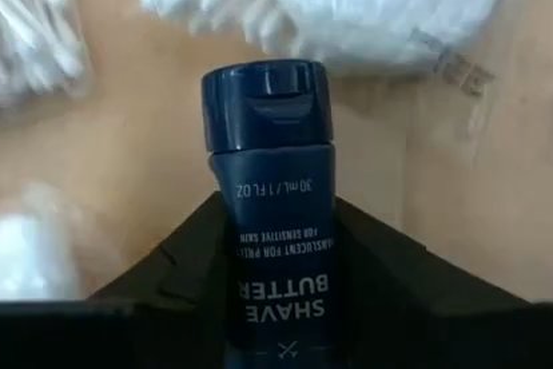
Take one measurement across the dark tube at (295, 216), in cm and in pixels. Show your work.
Real span ≈ 2.2 cm
Edges: (227, 222), (335, 213)
Span in the image = sqrt((335 - 227)^2 + (222 - 213)^2) = 108 px
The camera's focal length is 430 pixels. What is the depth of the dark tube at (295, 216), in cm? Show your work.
Distance = focal length * real span / span in the image = 430 * 2.2 / 108 = 8.8 cm
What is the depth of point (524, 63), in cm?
12.0
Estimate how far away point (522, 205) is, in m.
0.112
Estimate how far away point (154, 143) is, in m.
0.123
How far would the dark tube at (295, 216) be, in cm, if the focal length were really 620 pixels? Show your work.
Distance = focal length * real span / span in the image = 620 * 2.2 / 108 = 12.6 cm
